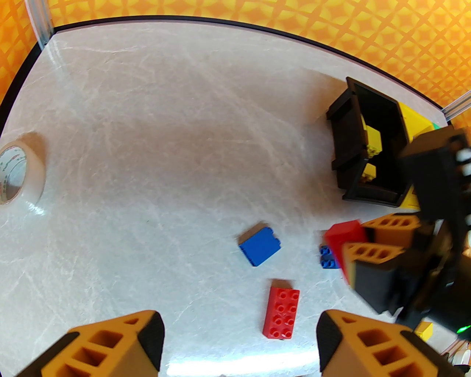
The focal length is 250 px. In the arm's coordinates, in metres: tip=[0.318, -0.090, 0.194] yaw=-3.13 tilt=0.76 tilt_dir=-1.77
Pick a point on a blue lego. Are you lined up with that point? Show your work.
Blue lego: at (262, 245)
Spot straight below the gripper: (189, 281)
Offset right in the picture ≈ 0.081 m
Offset up in the picture ≈ 0.041 m
Picture right, in the arm's axes = (cos(yaw), sin(yaw)) = (cos(-3.13), sin(-3.13)) = (-1.000, -0.012)
Picture up, in the arm's axes = (-sin(yaw), cos(yaw)) = (0.012, -1.000)
Move = offset right × picture right + offset up × picture up = 0.081 × (-1.000, -0.012) + 0.041 × (0.012, -1.000) = (-0.081, -0.042) m
Goal = tip + move = (0.318, -0.090) + (-0.081, -0.042) = (0.237, -0.132) m
Length of the move = √((-0.081)² + (-0.042)²) = 0.091 m
Lined up (within 0.02 m)? 0.091 ≥ 0.02, so no
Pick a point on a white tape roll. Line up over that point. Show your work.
White tape roll: at (27, 190)
Spot straight below the gripper: (189, 281)
Offset right in the picture ≈ -0.210 m
Offset up in the picture ≈ 0.087 m
Picture right, in the arm's axes = (cos(yaw), sin(yaw)) = (cos(-3.13), sin(-3.13)) = (-1.000, -0.012)
Picture up, in the arm's axes = (-sin(yaw), cos(yaw)) = (0.012, -1.000)
Move = offset right × picture right + offset up × picture up = -0.210 × (-1.000, -0.012) + 0.087 × (0.012, -1.000) = (0.211, -0.084) m
Goal = tip + move = (0.318, -0.090) + (0.211, -0.084) = (0.529, -0.174) m
Length of the move = √(0.211² + (-0.084)²) = 0.227 m
Lined up already (within 0.02 m)? 0.227 ≥ 0.02, so no
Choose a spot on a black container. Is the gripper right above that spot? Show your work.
Black container: at (380, 110)
Spot straight below the gripper: (189, 281)
Offset right in the picture ≈ 0.304 m
Offset up in the picture ≈ 0.256 m
Picture right, in the arm's axes = (cos(yaw), sin(yaw)) = (cos(-3.13), sin(-3.13)) = (-1.000, -0.012)
Picture up, in the arm's axes = (-sin(yaw), cos(yaw)) = (0.012, -1.000)
Move = offset right × picture right + offset up × picture up = 0.304 × (-1.000, -0.012) + 0.256 × (0.012, -1.000) = (-0.301, -0.260) m
Goal = tip + move = (0.318, -0.090) + (-0.301, -0.260) = (0.017, -0.350) m
Length of the move = √((-0.301)² + (-0.260)²) = 0.398 m
Lined up (within 0.02 m)? 0.398 ≥ 0.02, so no
